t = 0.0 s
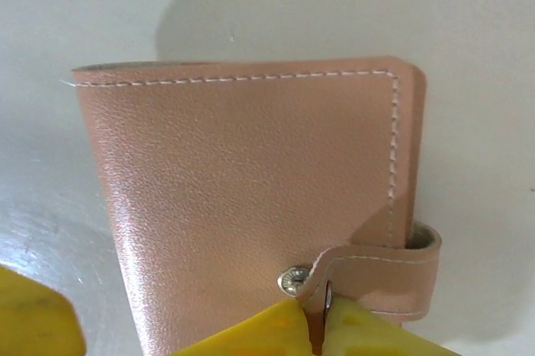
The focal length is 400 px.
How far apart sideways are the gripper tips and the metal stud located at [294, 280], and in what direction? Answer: 0.2 in left
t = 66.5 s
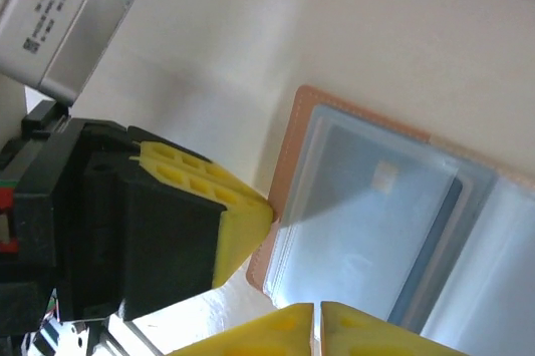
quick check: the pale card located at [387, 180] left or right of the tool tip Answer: Right
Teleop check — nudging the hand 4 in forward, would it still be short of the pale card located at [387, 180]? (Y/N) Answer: N
